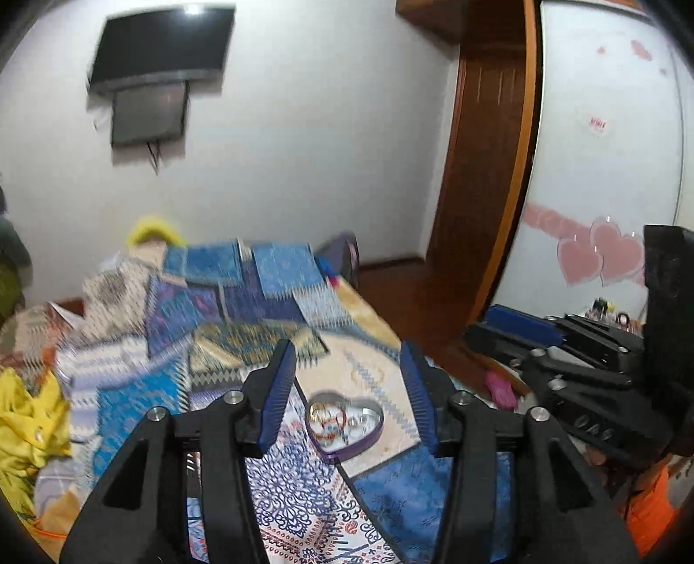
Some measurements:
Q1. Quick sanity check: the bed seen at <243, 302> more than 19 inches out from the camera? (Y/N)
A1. Y.

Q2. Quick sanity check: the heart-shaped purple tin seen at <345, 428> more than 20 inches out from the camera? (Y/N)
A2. N.

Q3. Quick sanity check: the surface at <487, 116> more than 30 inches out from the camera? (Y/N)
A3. Y.

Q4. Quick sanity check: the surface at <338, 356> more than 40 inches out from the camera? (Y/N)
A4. N.

